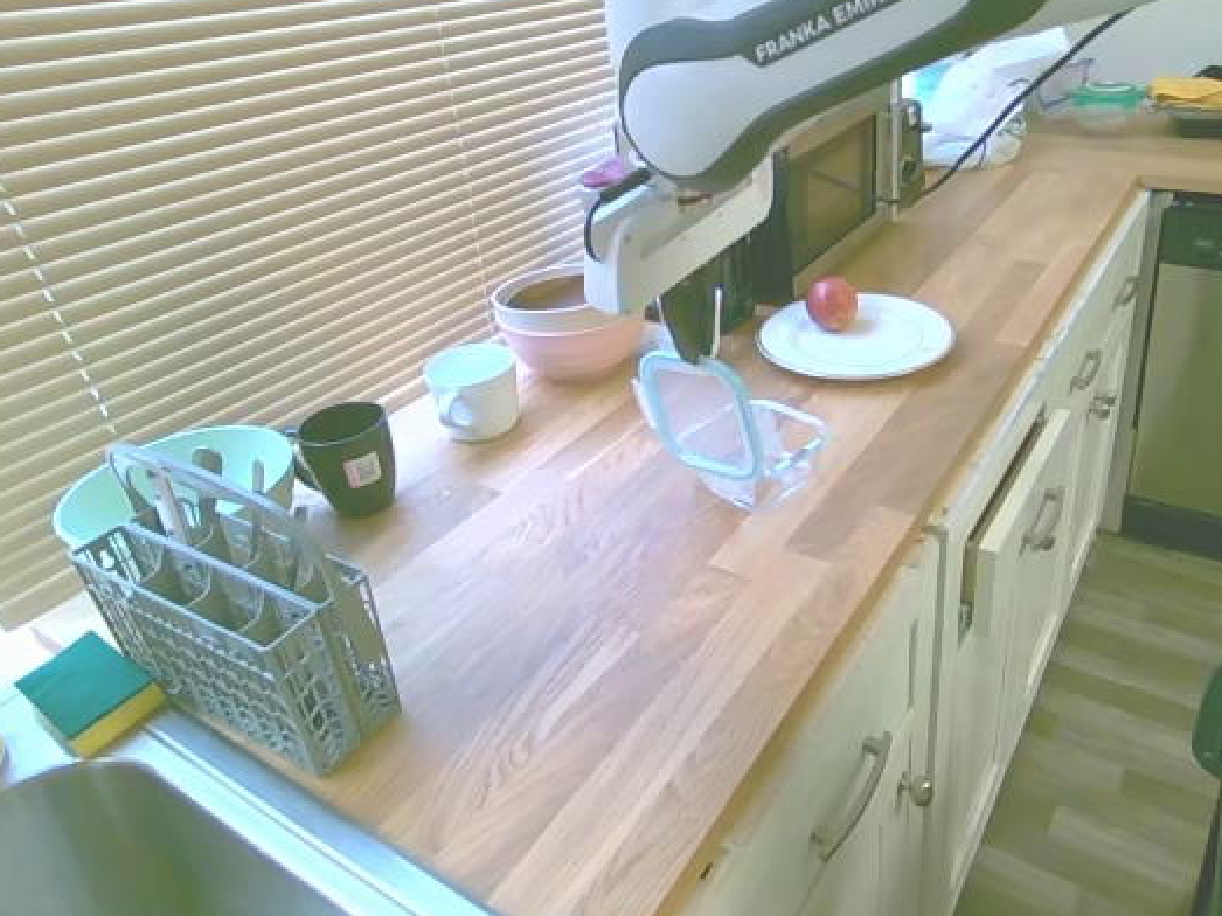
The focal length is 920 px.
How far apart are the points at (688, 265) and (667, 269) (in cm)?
2.6
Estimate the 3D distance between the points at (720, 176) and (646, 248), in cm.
15.8
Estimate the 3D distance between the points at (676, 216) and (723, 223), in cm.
6.0
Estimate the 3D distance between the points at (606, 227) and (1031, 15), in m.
0.320
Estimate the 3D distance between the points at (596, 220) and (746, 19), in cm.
20.5
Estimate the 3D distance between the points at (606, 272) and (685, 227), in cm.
8.0
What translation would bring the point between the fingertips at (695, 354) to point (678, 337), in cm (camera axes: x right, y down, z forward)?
-1.3, -1.4, -1.7
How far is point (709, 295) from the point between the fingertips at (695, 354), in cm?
6.0
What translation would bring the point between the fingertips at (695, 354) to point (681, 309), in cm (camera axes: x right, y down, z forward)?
-0.9, -3.6, -4.8
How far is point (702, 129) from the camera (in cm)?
50.1
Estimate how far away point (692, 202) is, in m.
0.678
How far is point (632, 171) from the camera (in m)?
0.665
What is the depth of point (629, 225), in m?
0.640
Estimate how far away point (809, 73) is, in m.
0.465
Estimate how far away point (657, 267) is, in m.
0.682
